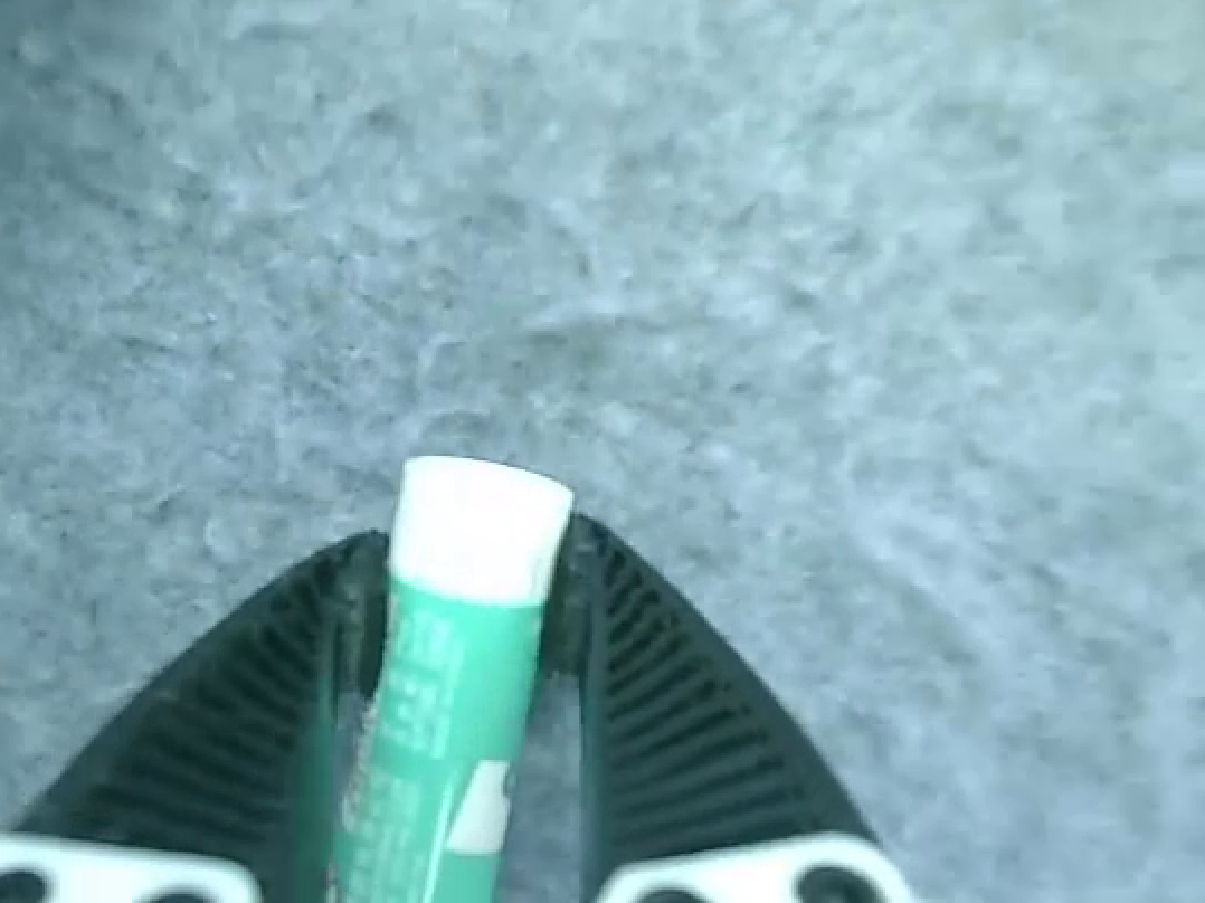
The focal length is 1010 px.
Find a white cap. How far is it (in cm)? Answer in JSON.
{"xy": [481, 533], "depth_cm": 11.5}
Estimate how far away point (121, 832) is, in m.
0.077
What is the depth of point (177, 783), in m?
0.083
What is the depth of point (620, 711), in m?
0.094
